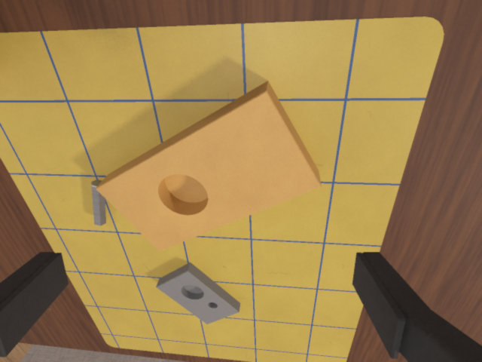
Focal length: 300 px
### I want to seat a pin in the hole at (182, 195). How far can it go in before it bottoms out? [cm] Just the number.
1.3

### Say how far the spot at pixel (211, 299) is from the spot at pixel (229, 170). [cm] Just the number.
13.6

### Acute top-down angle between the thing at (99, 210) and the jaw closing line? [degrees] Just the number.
76

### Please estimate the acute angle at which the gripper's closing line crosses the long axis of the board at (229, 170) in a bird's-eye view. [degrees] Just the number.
32

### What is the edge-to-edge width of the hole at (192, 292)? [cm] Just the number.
1.9

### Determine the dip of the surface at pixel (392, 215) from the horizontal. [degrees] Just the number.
4

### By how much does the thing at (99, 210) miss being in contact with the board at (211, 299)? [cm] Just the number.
6.8

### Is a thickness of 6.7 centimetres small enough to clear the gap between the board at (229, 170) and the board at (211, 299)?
No

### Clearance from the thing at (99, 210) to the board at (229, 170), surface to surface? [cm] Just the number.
0.5

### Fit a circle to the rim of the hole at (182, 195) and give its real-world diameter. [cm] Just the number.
3.1

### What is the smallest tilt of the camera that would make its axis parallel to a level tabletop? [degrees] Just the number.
55

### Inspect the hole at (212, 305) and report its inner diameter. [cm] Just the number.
0.8

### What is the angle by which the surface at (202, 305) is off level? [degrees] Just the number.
0

